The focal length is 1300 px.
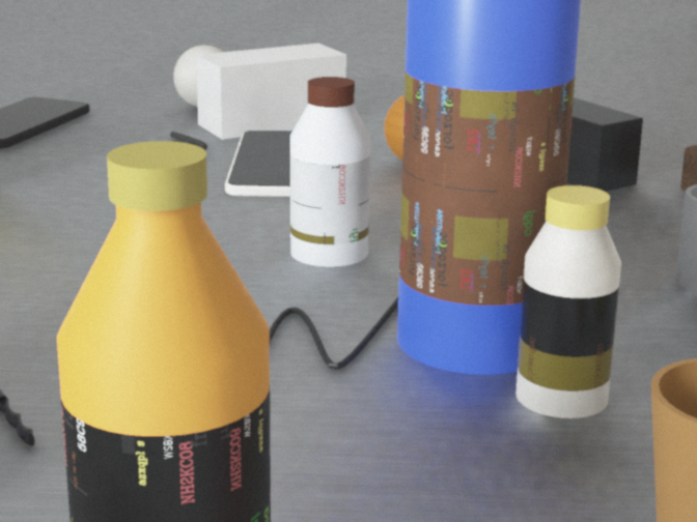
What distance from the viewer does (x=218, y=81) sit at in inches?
43.58

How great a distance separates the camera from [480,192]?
2.167ft

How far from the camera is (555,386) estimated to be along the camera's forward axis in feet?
2.123

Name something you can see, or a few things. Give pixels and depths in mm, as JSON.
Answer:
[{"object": "block", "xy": [260, 86], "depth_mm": 1122}, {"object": "bottle", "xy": [569, 308], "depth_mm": 631}]

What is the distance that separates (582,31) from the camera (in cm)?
159.0

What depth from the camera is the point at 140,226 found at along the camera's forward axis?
15.29 inches

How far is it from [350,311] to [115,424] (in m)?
0.391

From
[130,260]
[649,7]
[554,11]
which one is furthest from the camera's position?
[649,7]

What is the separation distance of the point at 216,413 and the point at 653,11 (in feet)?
4.752

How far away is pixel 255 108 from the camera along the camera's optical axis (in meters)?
1.126

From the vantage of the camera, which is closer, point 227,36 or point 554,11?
point 554,11

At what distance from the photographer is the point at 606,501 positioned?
22.79 inches

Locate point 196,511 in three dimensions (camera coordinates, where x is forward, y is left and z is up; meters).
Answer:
(0.402, 0.047, -0.078)

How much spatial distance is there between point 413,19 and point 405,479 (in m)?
0.231

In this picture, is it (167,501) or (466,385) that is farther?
(466,385)

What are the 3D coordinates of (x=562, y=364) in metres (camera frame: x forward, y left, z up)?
(0.642, -0.105, -0.051)

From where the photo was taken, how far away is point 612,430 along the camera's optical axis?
641 millimetres

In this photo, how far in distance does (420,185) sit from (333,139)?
148 mm
